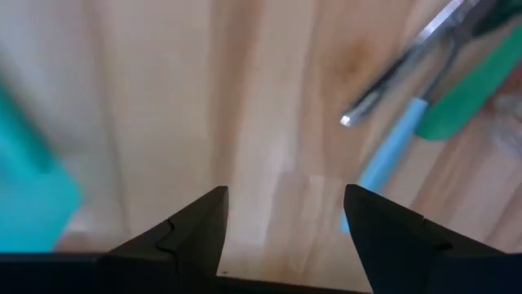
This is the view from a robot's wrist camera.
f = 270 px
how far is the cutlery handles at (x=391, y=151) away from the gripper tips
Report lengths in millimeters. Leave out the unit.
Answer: 73
